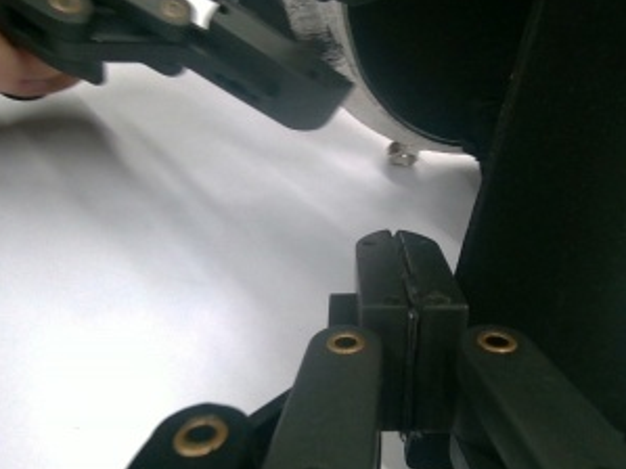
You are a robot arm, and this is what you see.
For this photo, is the surface at <325, 101> or the surface at <545, 179> closer to the camera?
a) the surface at <545, 179>
b) the surface at <325, 101>
Answer: a
What depth would a depth sensor at the camera report for the surface at <317, 26>?
a) 13.1 centimetres
b) 8.3 centimetres
Answer: a
From the viewpoint of this shot, is the surface at <403, 352> under 10 centimetres away?
a) No
b) Yes
Answer: b
Estimate the camera's range to the surface at <562, 214>.
a) 1.6 centimetres
b) 8.2 centimetres
c) 2.8 centimetres
d) 4.8 centimetres
Answer: b
is the surface at <143, 214> more distant from the lens than the surface at <373, 380>
a) Yes
b) No
Answer: a
Length of the straight line joining the surface at <562, 214> and the surface at <545, 179>? Use cm.
Answer: 0.7 centimetres
